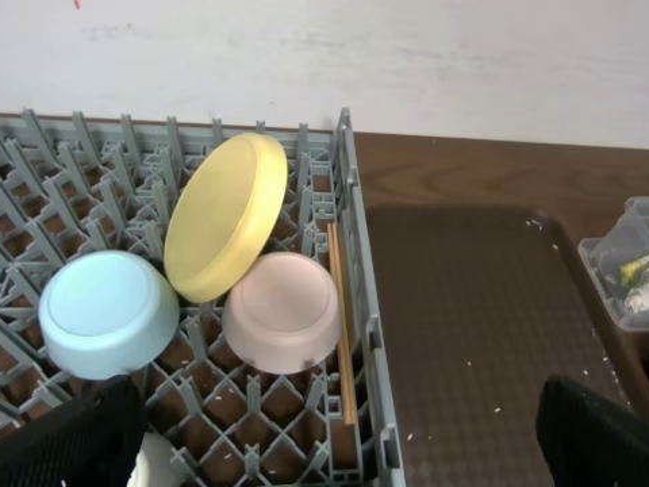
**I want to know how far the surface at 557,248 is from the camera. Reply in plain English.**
It's roughly 59.7 cm from the lens.

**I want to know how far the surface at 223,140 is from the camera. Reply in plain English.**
It's roughly 61.5 cm from the lens.

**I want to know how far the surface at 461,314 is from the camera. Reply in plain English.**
It's roughly 51.8 cm from the lens.

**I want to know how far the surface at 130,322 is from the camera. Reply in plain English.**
It's roughly 37.2 cm from the lens.

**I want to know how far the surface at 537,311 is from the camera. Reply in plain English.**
It's roughly 53.1 cm from the lens.

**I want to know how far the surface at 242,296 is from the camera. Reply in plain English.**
It's roughly 39.6 cm from the lens.

